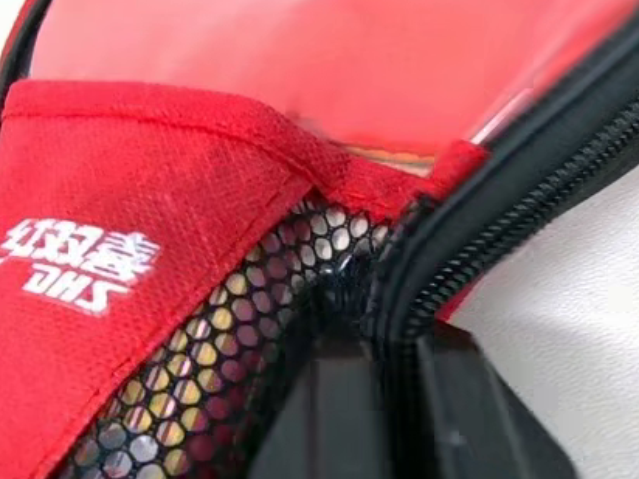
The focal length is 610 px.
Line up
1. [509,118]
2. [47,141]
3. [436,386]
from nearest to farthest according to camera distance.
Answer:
[436,386], [509,118], [47,141]

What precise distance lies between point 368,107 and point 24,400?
73mm

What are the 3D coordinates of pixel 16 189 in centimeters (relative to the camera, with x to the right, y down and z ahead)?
(-5.5, -0.9, 11.2)

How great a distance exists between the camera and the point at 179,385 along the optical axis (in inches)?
3.28

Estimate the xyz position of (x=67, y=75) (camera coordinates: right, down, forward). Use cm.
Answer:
(-5.2, -3.4, 13.1)

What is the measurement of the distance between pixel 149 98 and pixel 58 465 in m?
0.068

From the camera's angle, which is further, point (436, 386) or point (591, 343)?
point (591, 343)

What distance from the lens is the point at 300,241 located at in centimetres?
9.7

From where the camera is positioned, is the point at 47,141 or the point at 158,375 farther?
the point at 47,141

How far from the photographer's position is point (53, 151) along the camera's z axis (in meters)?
0.115

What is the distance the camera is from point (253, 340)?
89 millimetres

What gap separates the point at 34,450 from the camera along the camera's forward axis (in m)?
0.080

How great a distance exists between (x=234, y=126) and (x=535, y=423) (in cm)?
6.8

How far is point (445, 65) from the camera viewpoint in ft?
0.375

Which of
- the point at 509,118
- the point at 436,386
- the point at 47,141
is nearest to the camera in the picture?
the point at 436,386

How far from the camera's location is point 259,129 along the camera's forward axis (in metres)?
0.104

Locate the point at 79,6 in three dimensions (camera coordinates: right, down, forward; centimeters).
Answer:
(-5.4, -5.3, 14.4)

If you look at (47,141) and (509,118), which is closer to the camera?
(509,118)

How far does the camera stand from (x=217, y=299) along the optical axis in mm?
89

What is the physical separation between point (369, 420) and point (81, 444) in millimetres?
41

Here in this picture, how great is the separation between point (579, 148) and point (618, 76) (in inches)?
0.44

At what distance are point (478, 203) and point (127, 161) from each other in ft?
0.193

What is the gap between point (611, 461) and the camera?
9.4 cm
